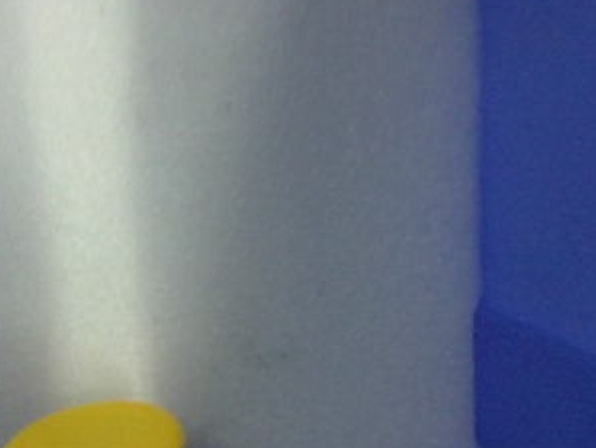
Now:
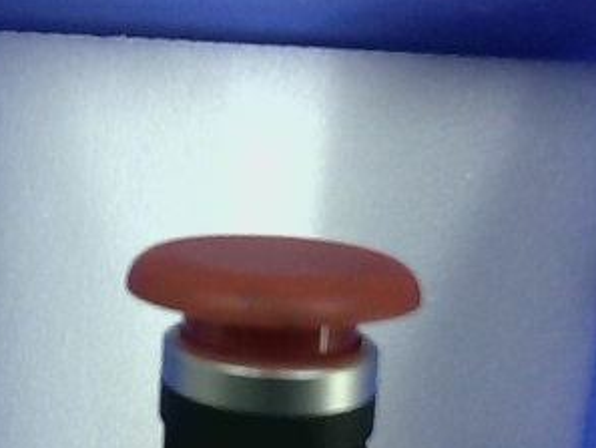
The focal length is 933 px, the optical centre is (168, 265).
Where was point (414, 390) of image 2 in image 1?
[274, 116]
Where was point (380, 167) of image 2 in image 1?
out of view
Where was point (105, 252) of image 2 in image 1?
out of view
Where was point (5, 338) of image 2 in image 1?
out of view
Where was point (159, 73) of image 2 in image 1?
out of view
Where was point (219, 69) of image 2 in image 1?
out of view
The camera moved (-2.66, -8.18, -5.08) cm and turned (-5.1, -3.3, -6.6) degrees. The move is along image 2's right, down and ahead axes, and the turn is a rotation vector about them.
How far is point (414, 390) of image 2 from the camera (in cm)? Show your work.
Same point in image 1: (274, 116)
Lens distortion: small
Without the rotation = (274, 116) rotated by (5.1, 3.3, 6.6) degrees = (353, 45)
Parallax in y = 45 - 390 = -345 px
Pixels from centre = 45 - 265 = -220 px
Depth = (focal length × move down - pixels from centre × move ahead) / parallax = (933 × (-8.18) - (-220) × (-5.08)) / (-345) = (-7631.94 - 1117.6) / (-345) = -8749.54 / (-345) = 25.4 cm
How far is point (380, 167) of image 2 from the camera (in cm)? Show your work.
Same point in image 1: out of view, so can't triangulate
Depth by eye ≈ 24.0 cm
